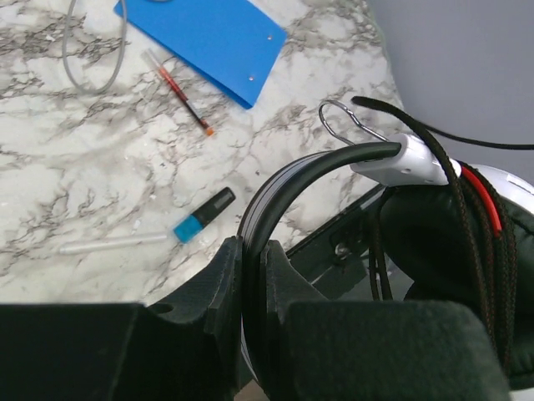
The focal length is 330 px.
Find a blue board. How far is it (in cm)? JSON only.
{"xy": [227, 39], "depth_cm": 50.9}
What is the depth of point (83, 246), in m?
0.383
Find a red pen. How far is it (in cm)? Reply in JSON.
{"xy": [148, 56], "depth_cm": 45.2}
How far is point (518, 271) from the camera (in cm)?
14.5
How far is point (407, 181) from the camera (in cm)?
16.3
